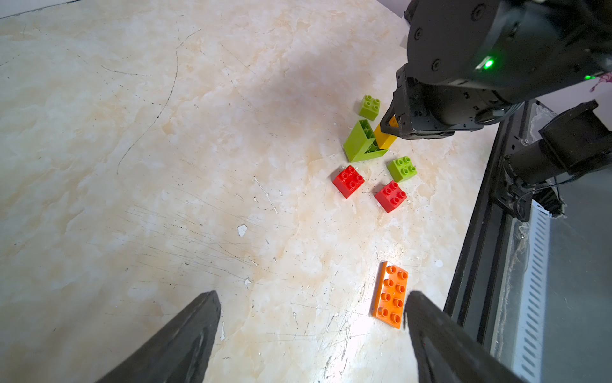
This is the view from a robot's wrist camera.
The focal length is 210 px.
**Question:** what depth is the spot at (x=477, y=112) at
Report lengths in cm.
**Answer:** Maybe 18.7 cm.

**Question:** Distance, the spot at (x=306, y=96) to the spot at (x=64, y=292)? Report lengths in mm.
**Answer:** Just about 373 mm.

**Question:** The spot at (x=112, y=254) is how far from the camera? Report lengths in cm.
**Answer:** Depth: 21.9 cm.

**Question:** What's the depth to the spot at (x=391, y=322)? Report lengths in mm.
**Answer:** 247 mm.

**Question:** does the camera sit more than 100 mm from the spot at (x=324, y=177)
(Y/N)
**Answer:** Y.

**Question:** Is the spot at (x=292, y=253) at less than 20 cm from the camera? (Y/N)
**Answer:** N.

